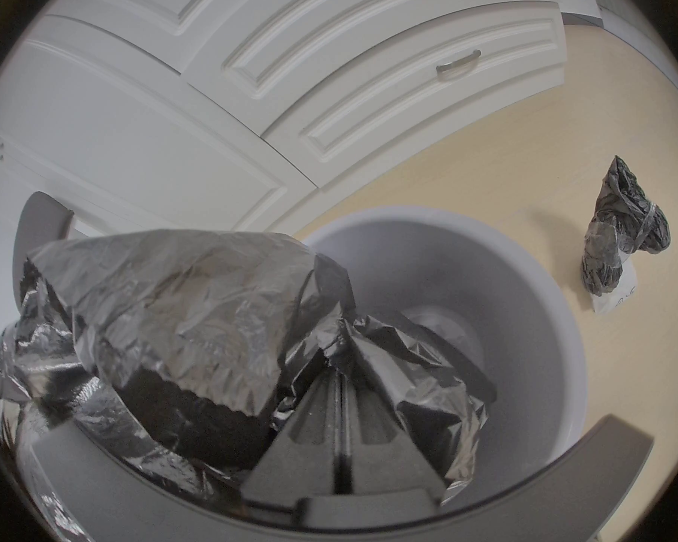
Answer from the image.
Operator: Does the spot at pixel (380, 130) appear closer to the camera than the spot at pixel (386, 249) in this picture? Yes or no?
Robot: no
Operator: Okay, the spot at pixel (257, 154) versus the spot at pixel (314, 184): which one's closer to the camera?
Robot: the spot at pixel (257, 154)
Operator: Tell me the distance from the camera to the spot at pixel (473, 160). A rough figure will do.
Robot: 321 mm
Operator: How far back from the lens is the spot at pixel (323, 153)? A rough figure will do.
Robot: 366 mm
